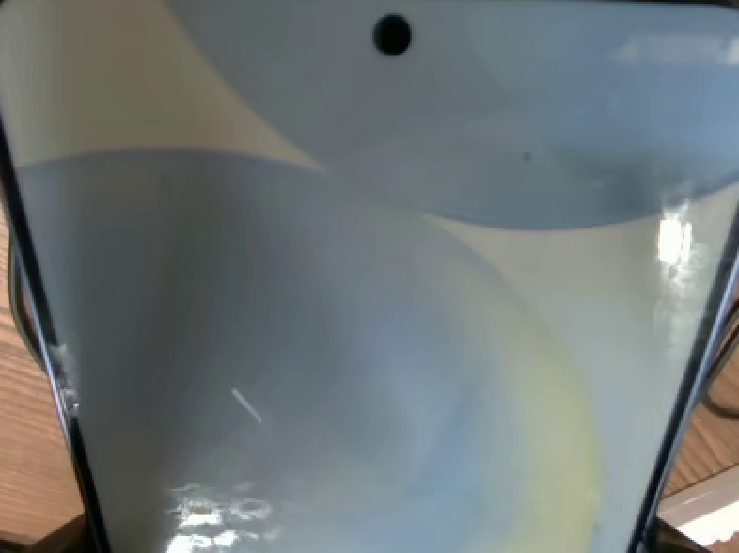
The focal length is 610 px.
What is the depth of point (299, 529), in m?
0.08
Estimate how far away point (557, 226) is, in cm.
6.2
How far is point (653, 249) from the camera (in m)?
0.06
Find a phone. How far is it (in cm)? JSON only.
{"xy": [384, 202], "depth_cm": 6.0}
